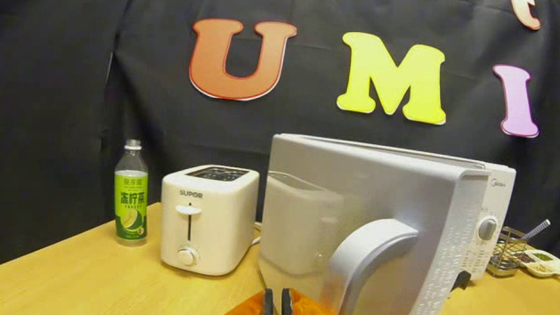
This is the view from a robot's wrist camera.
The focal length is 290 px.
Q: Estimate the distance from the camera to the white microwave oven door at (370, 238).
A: 5.4 in, roughly.
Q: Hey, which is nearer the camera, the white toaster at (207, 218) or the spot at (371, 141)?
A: It looks like the white toaster at (207, 218) is nearer.
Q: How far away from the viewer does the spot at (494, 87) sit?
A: Somewhere near 30.3 in.
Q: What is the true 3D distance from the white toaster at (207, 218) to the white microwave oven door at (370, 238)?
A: About 11.0 in apart.
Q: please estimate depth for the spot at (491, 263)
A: Roughly 17.8 in.
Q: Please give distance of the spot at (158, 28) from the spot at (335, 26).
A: Looks like 22.9 in.
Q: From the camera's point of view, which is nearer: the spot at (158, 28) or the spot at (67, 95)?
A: The closer one is the spot at (67, 95).
